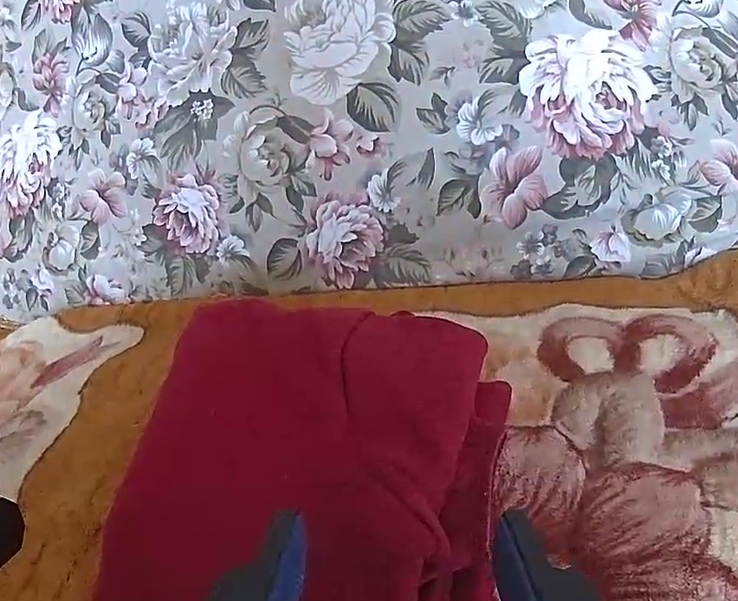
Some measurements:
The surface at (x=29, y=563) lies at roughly 26 cm from the camera.
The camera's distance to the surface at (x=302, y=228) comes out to 48 cm.
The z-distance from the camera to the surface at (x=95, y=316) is 52 cm.
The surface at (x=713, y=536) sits 21 cm from the camera.
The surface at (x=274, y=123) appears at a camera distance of 47 cm.
